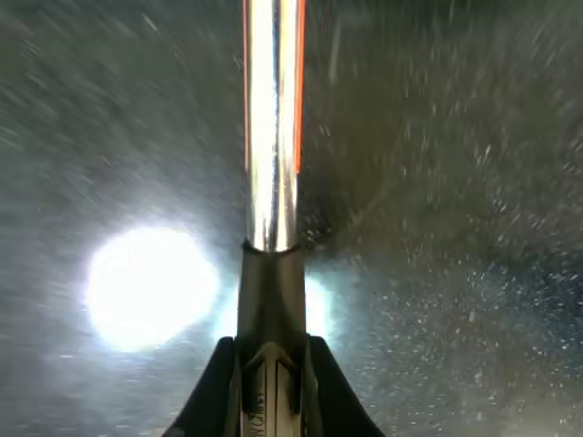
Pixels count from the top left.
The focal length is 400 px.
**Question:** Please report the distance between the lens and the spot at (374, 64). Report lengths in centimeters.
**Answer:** 15.4

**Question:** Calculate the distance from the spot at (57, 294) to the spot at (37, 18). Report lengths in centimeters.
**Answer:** 10.9

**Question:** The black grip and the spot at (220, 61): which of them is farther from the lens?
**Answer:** spot at (220, 61)

